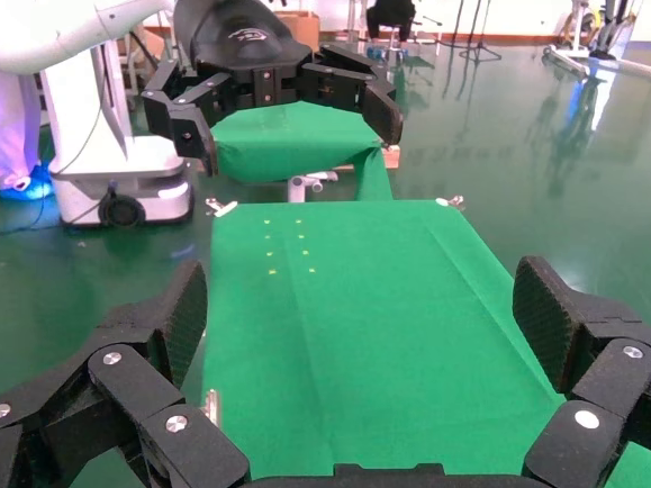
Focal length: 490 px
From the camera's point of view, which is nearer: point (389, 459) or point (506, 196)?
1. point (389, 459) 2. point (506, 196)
1.
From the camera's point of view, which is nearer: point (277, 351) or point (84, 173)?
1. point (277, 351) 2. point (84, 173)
1.
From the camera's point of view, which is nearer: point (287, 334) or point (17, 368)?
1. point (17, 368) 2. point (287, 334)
2.
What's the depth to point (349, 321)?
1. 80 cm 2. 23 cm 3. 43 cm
1.
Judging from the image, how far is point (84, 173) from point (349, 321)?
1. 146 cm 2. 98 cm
1.
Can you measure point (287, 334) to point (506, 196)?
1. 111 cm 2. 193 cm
2.
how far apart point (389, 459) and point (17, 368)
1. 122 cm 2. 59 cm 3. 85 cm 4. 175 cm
1.
